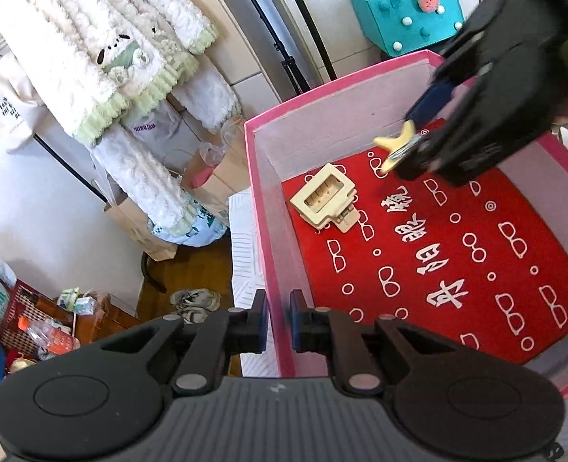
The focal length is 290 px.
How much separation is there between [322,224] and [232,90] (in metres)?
0.920

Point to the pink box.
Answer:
[268,220]

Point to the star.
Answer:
(395,141)

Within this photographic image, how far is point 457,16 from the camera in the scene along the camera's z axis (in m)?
0.573

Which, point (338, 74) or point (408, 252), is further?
point (338, 74)

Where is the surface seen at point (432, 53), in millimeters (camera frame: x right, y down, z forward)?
(148, -174, 225)

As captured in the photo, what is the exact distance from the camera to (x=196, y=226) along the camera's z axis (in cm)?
104.2

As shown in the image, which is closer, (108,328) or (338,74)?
(108,328)

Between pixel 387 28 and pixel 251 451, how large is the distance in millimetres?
859

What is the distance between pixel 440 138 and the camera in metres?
0.134

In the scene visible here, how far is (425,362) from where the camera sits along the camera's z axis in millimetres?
61

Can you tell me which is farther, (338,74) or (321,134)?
(338,74)

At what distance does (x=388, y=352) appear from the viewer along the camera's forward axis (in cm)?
7.5

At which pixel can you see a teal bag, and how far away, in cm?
(407, 14), 57.8 cm

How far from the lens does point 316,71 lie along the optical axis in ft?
2.900

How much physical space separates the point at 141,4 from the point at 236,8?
1.222 feet

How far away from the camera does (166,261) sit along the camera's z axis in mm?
1392

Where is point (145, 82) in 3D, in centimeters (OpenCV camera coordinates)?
(-31.3, -33.7, 55.4)

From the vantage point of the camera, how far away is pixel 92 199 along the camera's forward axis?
105.2 centimetres

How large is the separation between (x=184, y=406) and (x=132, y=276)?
134.9cm
